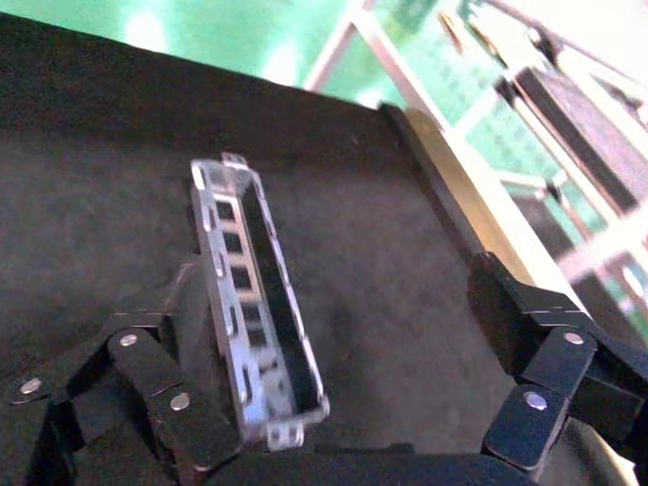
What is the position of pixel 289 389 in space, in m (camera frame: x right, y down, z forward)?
(-0.016, 0.065, 0.194)

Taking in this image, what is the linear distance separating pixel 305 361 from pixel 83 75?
7.55 inches

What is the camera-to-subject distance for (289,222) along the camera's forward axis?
257 millimetres

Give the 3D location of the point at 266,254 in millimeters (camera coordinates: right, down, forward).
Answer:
(-30, 6, 228)

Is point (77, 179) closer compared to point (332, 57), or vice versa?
point (77, 179)

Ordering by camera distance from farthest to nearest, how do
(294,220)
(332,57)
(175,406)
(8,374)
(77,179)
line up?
(332,57) > (294,220) > (77,179) > (8,374) > (175,406)

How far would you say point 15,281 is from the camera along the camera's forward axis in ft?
0.536

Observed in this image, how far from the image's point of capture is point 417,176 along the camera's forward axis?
36.1cm

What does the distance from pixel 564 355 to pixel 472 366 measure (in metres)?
0.181

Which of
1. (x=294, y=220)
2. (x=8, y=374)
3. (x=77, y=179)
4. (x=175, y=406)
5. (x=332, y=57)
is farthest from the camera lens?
(x=332, y=57)

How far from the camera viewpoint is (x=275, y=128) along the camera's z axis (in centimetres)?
29.7

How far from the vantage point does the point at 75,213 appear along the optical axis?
19.1 cm

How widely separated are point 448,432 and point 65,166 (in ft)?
0.766

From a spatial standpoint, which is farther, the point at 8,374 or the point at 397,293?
the point at 397,293

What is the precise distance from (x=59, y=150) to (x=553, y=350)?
0.705 feet

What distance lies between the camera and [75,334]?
0.539 feet

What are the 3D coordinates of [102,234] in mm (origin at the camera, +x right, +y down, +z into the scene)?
(-99, -4, 193)

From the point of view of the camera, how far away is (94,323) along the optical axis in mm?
170

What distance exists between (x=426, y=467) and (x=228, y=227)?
0.178 m

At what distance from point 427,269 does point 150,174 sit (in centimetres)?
18.5

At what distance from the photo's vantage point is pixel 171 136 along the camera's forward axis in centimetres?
24.5

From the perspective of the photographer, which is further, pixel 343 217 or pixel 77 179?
pixel 343 217

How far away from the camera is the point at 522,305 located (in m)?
0.127
